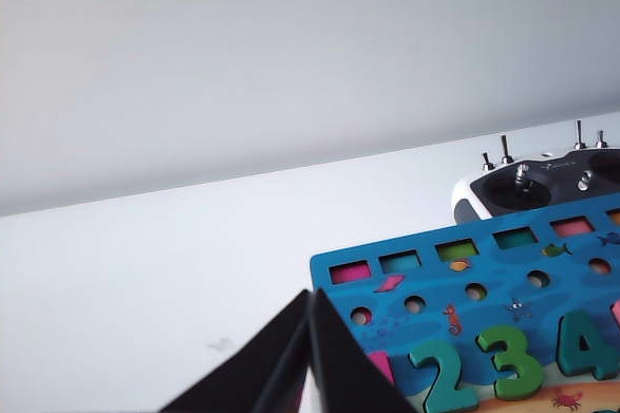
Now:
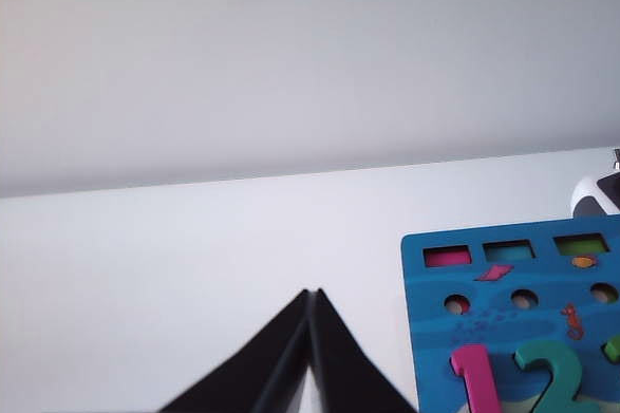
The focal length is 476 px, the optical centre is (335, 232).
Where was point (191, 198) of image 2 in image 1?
[97, 219]
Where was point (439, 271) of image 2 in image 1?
[345, 287]
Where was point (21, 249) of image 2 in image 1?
out of view
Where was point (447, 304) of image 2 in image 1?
[353, 316]
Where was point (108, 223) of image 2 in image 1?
[9, 256]
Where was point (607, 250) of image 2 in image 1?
[477, 253]
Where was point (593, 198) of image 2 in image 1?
[467, 200]
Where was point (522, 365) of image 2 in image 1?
[415, 364]
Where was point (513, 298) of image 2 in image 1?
[406, 304]
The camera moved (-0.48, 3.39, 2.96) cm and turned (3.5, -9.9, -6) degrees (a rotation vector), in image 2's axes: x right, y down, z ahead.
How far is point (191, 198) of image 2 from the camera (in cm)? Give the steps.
Match in image 1: (97, 219)
Lens distortion: small
With the camera's turn undone = (97, 219) rotated by (-3.5, 9.9, 6) degrees = (194, 229)
Parallax in y = 229 - 198 = 31 px
Pixels from centre = 229 - 232 = -3 px
Depth = (focal length · move down - pixels from centre · move ahead) / parallax = (476 · 3.39 - (-3) · 2.96) / 31 = (1613.64 - (-8.88)) / 31 = 1622.52 / 31 = 52.3 cm
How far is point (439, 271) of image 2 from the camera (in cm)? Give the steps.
Match in image 1: (345, 287)
Lens distortion: small
With the camera's turn undone = (345, 287) rotated by (-3.5, 9.9, 6) degrees = (421, 323)
Parallax in y = 323 - 271 = 52 px
Pixels from centre = 323 - 232 = 91 px
Depth = (focal length · move down - pixels from centre · move ahead) / parallax = (476 · 3.39 - 91 · 2.96) / 52 = (1613.64 - 269.36) / 52 = 1344.28 / 52 = 25.9 cm
